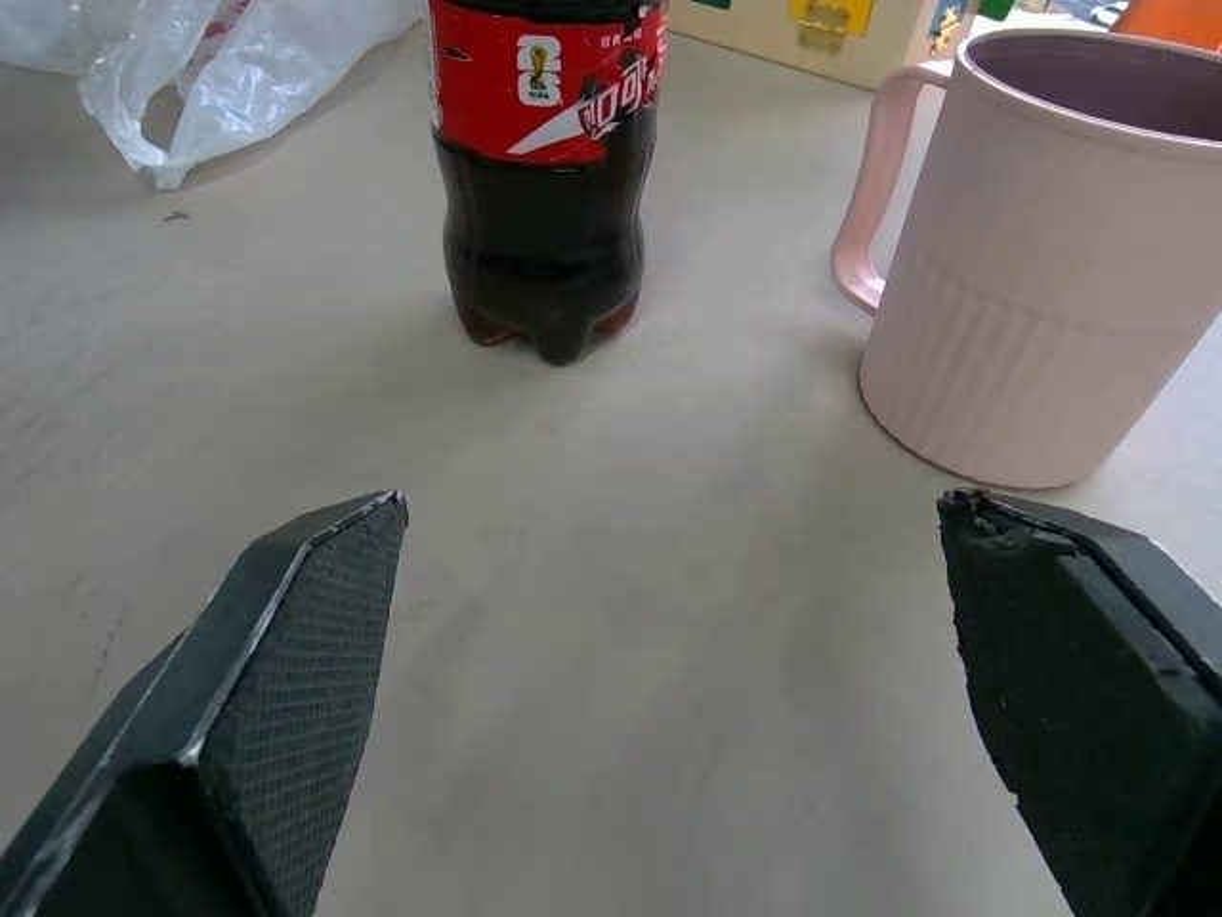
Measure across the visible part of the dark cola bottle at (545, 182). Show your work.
Physical size ≈ 5.3 cm
Endpoints: (445, 182), (644, 182)
Apparent size = 644 - 445 = 199 px
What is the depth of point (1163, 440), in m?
0.208
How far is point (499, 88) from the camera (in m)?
0.170
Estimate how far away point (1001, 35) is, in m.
0.176
